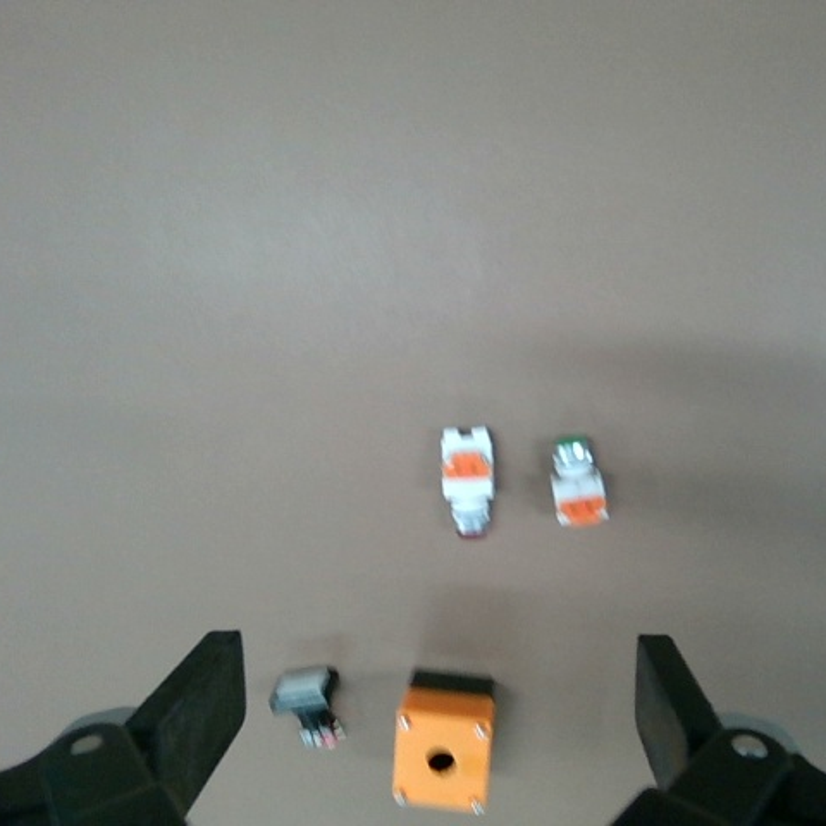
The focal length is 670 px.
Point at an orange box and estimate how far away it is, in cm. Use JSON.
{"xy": [448, 709], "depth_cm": 51.3}
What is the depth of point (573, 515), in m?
0.502
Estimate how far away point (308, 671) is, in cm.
57.0
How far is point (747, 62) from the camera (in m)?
0.472
